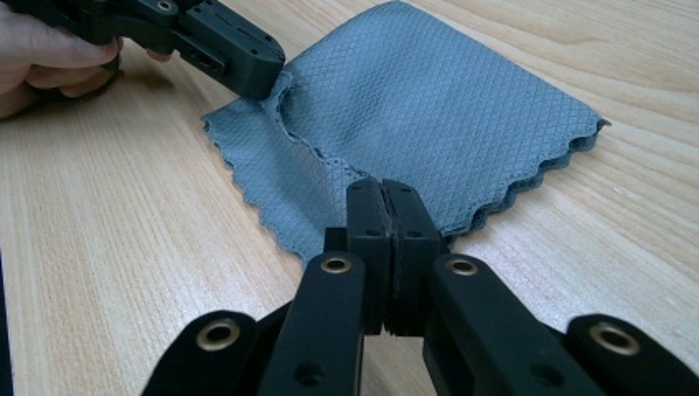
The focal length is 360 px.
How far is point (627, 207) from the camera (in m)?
0.12
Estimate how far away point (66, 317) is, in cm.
12.9
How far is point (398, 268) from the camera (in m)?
0.08
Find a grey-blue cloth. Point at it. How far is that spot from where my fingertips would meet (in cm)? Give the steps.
Where the fingertips would meet: at (376, 225), depth: about 11.2 cm
Grey-blue cloth: at (399, 103), depth: about 15.3 cm
Forward = object depth - fingertip depth = 15.3 - 11.2 = 4.1 cm
Right of the fingertips: about 1.3 cm
Down from the fingertips: about -4.9 cm
Distance = sqrt(forward^2 + right^2 + down^2) = sqrt(4.1^2 + 1.3^2 + (-4.9)^2) = 6.5 cm
